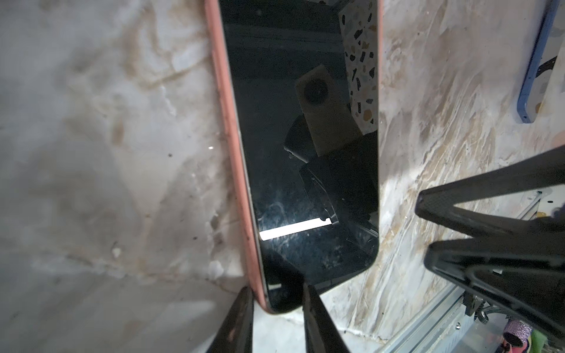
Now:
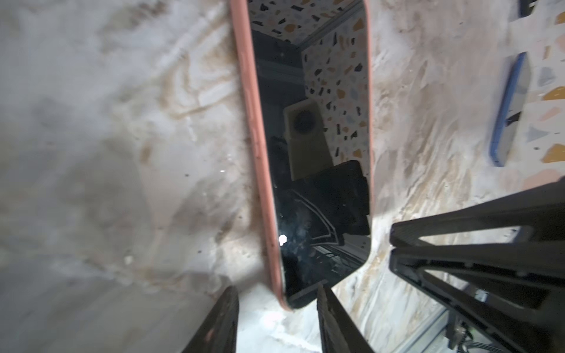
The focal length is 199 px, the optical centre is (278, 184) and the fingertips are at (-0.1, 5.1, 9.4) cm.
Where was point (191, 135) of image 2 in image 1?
[169, 108]
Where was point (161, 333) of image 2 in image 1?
[164, 323]
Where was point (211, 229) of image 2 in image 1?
[205, 213]
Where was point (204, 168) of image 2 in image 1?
[190, 145]
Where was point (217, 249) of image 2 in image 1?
[215, 234]
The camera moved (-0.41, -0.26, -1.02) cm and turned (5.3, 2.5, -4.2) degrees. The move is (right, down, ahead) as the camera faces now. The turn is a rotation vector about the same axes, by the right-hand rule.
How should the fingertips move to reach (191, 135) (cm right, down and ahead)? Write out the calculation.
Same point in image 1: (169, 108)
Lens distortion: small
Corrected for the turn = (169, 108) rotated by (-5.3, -2.5, 4.2) degrees = (166, 119)
Parallax in x = 166 - 191 = -25 px
Pixels from centre = 166 - 278 = -112 px
Depth = (focal length * move right - pixels from centre * move ahead) / parallax = (199 * (-0.41) - (-112) * (-1.02)) / (-25) = (-81.59 - 114.24) / (-25) = -195.83 / (-25) = 7.8 cm
Right of the camera = (x - centre x) * depth / focal length = (191 - 278) * 7.8 / 199 = -3.4 cm
Down from the camera = (y - centre y) * depth / focal length = (135 - 184) * 7.8 / 199 = -1.9 cm
From the fingertips = (right, down, depth) - fingertips = (-3.4, -1.9, 7.8) - (-0.1, 5.1, 9.4) = (-3.3, -7.0, -1.6) cm
Between the fingers? no
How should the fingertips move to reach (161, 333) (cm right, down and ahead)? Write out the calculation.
Same point in image 1: (164, 323)
Lens distortion: small
Corrected for the turn = (164, 323) rotated by (-5.3, -2.5, 4.2) degrees = (131, 347)
Parallax in x = 131 - 161 = -30 px
Pixels from centre = 131 - 278 = -147 px
Depth = (focal length * move right - pixels from centre * move ahead) / parallax = (199 * (-0.41) - (-147) * (-1.02)) / (-30) = (-81.59 - 149.94) / (-30) = -231.53 / (-30) = 7.7 cm
Right of the camera ~ -4.6 cm
Down from the camera ~ 5.4 cm
From the fingertips = (right, down, depth) - fingertips = (-4.6, 5.4, 7.7) - (-0.1, 5.1, 9.4) = (-4.5, 0.3, -1.7) cm
Between the fingers? maybe
